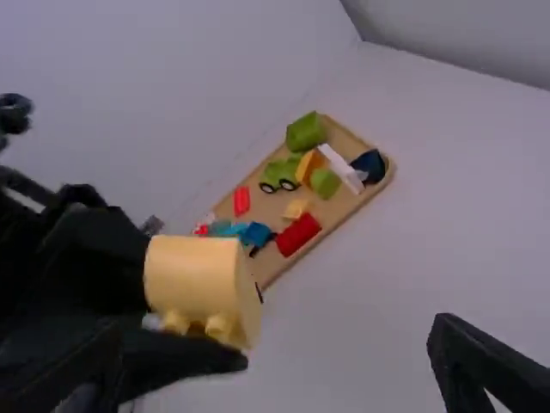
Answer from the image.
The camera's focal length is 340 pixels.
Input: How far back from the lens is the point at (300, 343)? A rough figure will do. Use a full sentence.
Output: The distance between the lens and the point at (300, 343) is 0.39 m.
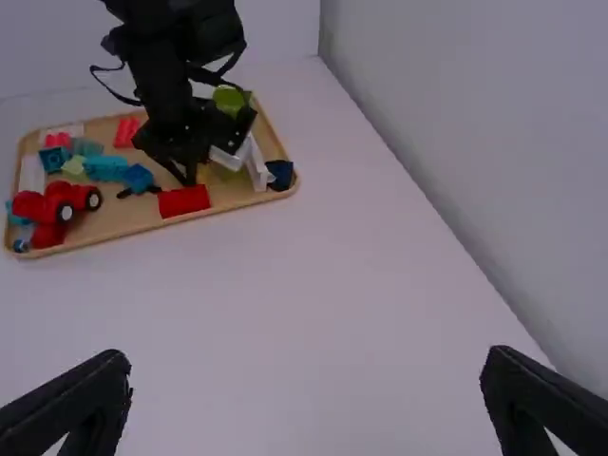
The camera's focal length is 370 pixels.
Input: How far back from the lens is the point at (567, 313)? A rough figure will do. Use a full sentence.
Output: The distance between the lens and the point at (567, 313) is 0.39 m.
